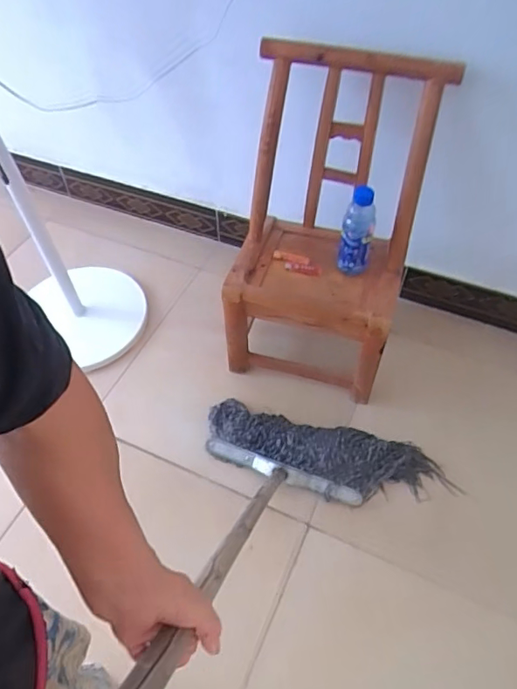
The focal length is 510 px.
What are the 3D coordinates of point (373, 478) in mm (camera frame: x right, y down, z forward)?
(265, 310, 1187)

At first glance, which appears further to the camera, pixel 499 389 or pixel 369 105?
pixel 499 389

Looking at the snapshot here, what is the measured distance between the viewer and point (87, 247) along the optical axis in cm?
177.1

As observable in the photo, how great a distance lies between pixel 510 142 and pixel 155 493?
1288 mm

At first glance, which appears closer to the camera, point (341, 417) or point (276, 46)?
point (276, 46)

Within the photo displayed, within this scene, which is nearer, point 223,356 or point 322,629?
point 322,629

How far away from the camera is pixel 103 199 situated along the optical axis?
6.277ft

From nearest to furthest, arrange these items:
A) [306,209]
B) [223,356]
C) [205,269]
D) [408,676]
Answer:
1. [408,676]
2. [306,209]
3. [223,356]
4. [205,269]

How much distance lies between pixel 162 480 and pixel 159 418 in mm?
197

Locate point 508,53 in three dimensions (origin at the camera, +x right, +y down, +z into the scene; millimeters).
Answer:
(586, -682, 1203)

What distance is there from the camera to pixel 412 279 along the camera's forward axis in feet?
4.871

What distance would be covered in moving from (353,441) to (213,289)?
64.7cm

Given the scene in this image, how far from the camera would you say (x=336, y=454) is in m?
1.194

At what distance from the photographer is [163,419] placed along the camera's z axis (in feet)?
4.548

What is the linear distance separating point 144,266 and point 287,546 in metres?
1.008

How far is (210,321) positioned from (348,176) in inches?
21.89

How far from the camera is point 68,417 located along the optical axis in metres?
0.342

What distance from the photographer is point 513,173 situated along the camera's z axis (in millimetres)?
1414

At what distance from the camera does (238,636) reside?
1.008 m

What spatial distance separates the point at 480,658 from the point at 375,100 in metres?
1.130

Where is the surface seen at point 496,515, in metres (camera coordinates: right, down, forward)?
(0.543, 0.391, 1.172)

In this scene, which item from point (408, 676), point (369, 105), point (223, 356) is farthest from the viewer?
point (223, 356)

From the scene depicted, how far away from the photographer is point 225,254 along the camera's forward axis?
5.603 feet
